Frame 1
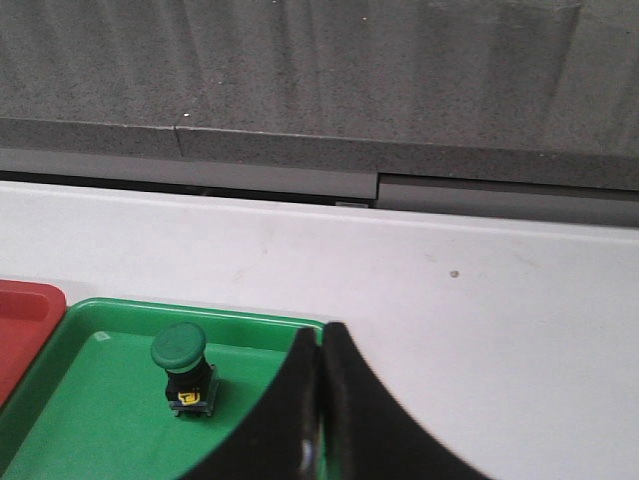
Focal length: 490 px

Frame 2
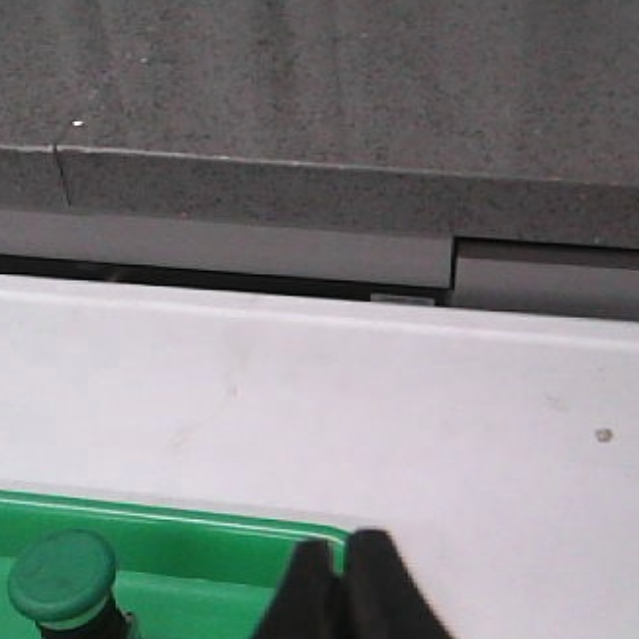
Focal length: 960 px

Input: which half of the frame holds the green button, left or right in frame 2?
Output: left
